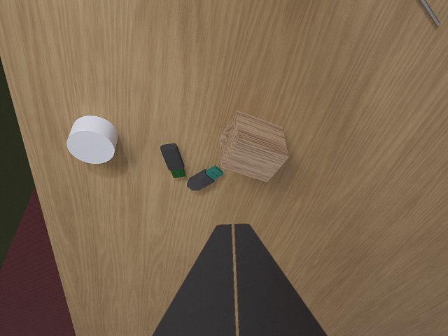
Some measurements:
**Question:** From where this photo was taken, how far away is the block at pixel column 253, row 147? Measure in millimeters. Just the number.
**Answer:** 282

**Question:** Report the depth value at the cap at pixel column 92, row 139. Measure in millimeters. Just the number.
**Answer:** 295

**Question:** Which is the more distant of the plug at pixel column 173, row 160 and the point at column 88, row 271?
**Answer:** point at column 88, row 271

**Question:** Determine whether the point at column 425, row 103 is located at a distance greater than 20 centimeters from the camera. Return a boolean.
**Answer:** True

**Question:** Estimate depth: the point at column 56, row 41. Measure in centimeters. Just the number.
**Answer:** 25.3

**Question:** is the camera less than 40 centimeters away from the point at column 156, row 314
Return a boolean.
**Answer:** False

